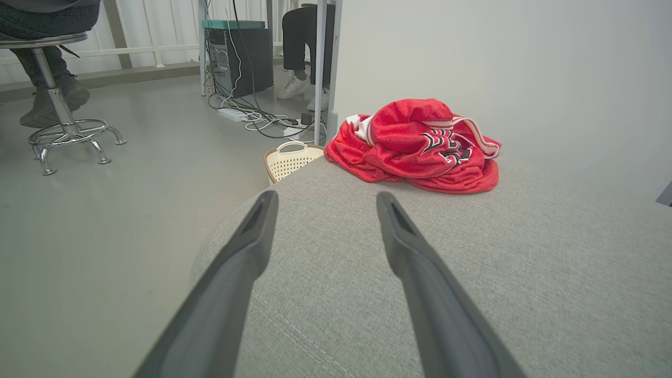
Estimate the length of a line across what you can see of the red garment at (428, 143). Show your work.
True size: about 25.0 cm
Opposite edges: (339, 131), (498, 154)
Size in the image = sqrt((498 - 339)^2 + (154 - 131)^2) = 161 px
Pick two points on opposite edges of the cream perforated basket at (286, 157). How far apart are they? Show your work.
True size: about 19.9 cm
Opposite edges: (266, 169), (311, 144)
Size in the image = sqrt((311 - 266)^2 + (169 - 144)^2) = 51 px
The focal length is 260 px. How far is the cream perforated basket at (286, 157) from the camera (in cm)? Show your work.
Depth = focal length * true size / size in the image = 260 * 19.9 / 51 = 101.5 cm
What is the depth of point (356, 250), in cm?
26.5
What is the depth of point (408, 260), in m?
0.073
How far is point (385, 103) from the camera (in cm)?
91.5
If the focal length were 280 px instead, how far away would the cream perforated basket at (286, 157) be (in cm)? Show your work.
Depth = focal length * true size / size in the image = 280 * 19.9 / 51 = 109.3 cm
